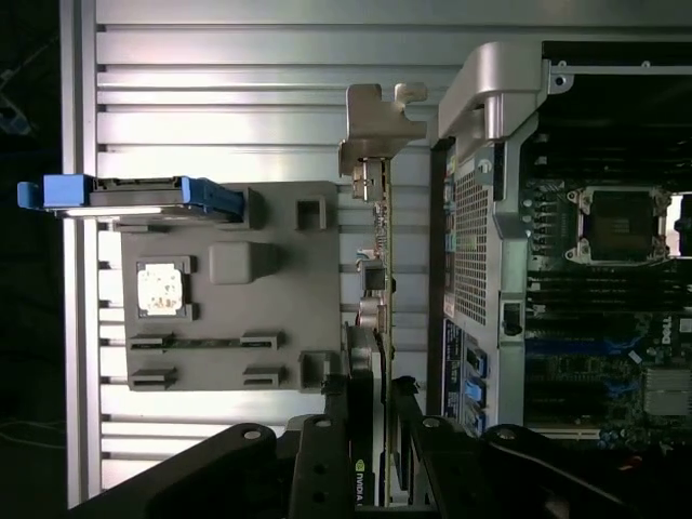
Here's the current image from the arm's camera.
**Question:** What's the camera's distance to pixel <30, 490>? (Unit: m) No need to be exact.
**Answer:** 1.35 meters

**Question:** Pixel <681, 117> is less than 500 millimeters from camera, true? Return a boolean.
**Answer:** True

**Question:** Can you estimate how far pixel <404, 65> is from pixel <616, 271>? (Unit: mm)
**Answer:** 287 millimeters

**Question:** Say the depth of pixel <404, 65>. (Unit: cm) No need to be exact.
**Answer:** 42 centimeters

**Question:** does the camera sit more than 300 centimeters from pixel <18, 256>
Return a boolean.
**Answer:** False

